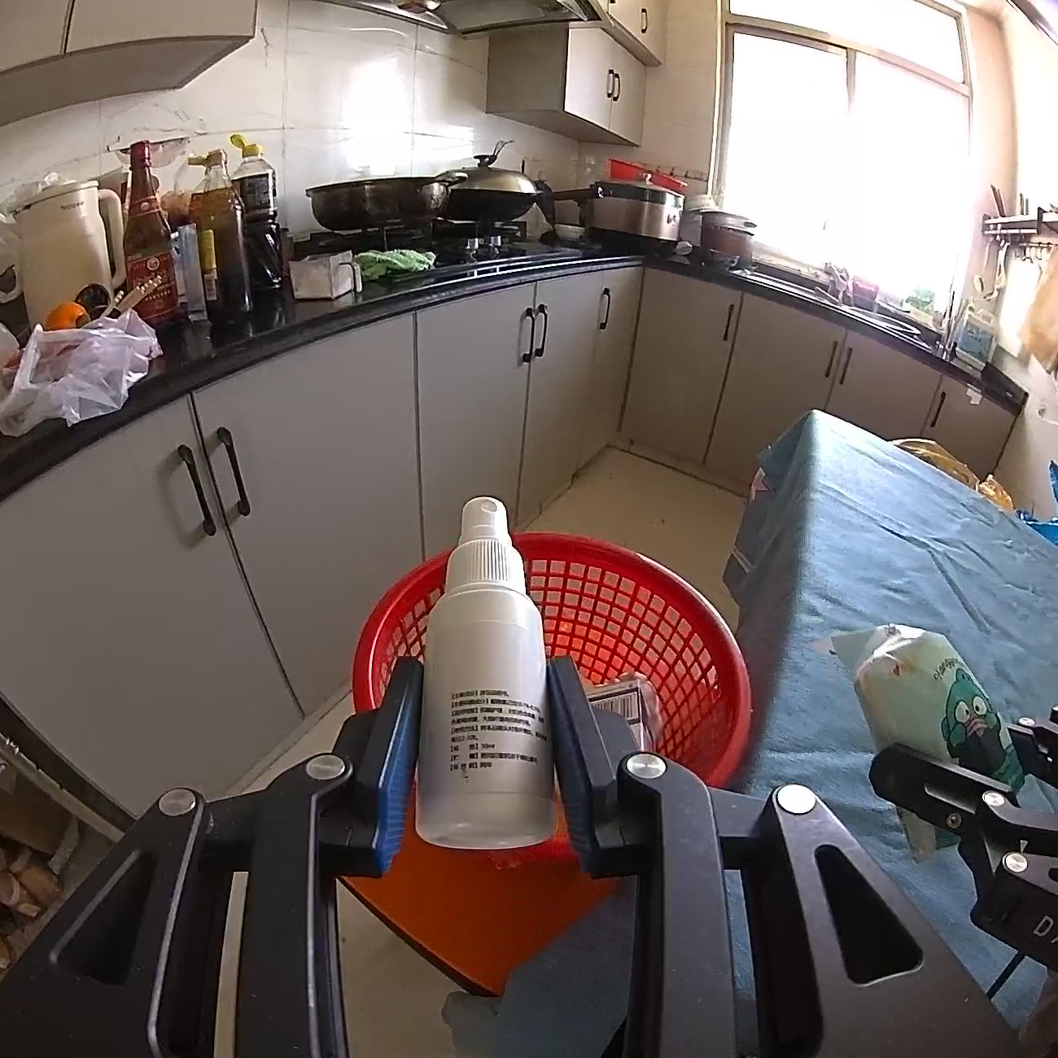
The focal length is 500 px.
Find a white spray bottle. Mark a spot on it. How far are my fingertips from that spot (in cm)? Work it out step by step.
Where the fingertips would meet: pixel (485, 671), depth ≈ 13.1 cm
White spray bottle: pixel (486, 692), depth ≈ 10.1 cm
Forward = object depth - fingertip depth = 10.1 - 13.1 = -3.0 cm
Right of the fingertips ≈ 0.0 cm
Down from the fingertips ≈ -0.3 cm
Total distance = √(forward² + right² + down²) = √((-3.0)² + 0.0² + (-0.3)²) = 3.0 cm
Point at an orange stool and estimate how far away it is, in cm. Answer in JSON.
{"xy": [474, 896], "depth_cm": 28.9}
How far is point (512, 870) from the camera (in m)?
0.303
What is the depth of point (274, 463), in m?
0.630
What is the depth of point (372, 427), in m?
0.766
